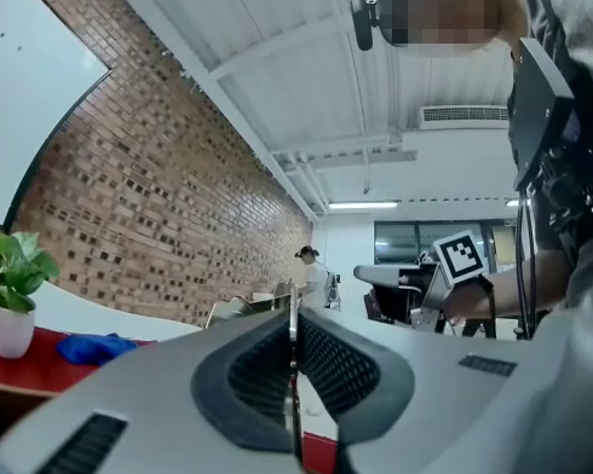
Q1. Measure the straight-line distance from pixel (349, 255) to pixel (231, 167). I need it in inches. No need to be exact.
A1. 133 inches.

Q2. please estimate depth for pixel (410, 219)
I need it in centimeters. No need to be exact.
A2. 445 centimeters.

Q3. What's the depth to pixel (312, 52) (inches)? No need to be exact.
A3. 51 inches.

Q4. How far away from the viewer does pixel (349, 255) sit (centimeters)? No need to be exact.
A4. 434 centimeters.

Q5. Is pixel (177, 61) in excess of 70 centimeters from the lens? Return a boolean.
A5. True

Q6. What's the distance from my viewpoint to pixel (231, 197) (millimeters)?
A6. 2005 millimeters.

